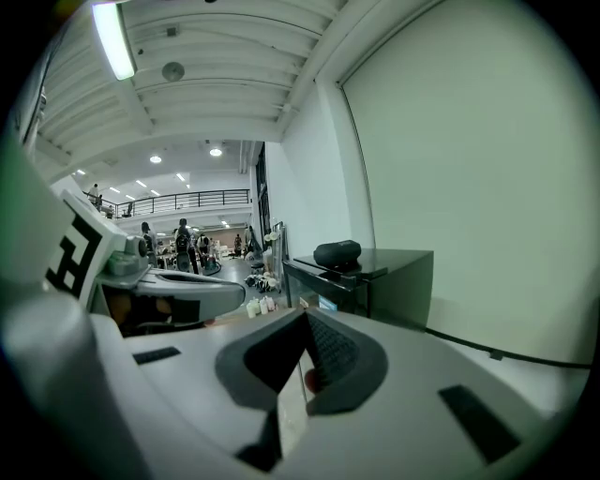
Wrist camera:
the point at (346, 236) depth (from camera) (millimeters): 997
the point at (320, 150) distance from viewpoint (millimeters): 1139
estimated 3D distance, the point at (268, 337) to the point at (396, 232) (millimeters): 1028
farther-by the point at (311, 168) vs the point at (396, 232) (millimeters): 457
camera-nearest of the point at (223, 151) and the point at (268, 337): point at (268, 337)
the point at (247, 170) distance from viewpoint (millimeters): 6195
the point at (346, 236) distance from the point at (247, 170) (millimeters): 6782
